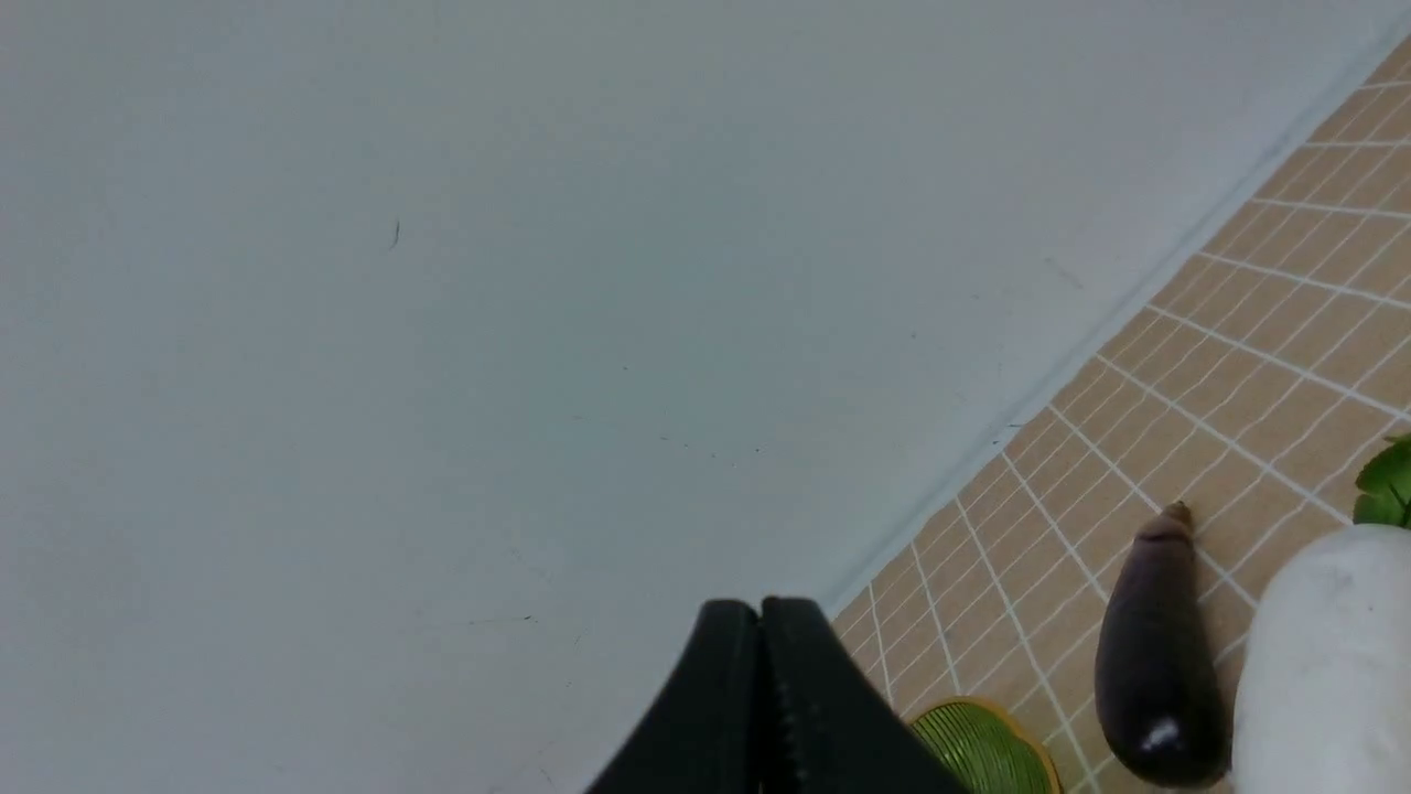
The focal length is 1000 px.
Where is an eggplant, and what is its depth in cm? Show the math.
Location: (1159, 661)
Edge pixels: (1095, 665), (1210, 640)
Size in the image = √((1210 − 1095)² + (665 − 640)²) = 118 px
True size ≈ 4.3 cm
Depth = focal length × true size ÷ size in the image = 1000 × 4.3 ÷ 118 = 36.4 cm
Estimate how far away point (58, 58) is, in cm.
56.2
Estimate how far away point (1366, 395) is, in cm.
43.4
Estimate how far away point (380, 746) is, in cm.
72.7
